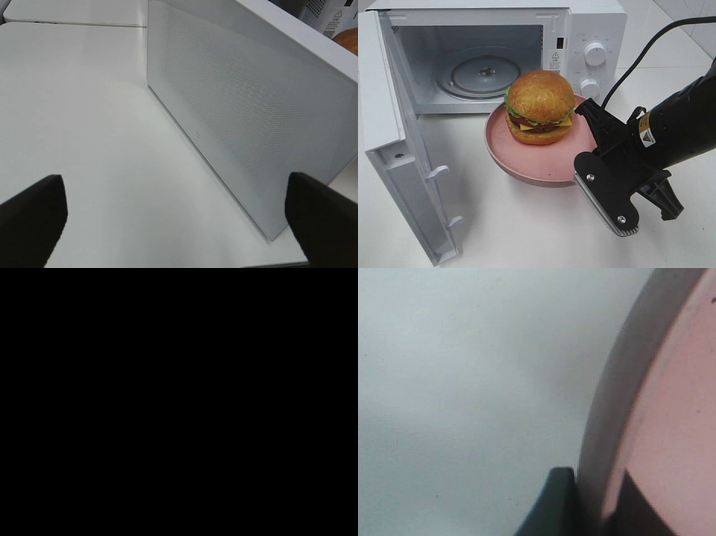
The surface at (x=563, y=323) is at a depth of 20.3 cm.
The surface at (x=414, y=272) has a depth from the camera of 17.9 cm.
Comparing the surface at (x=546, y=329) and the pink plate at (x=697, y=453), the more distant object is the surface at (x=546, y=329).
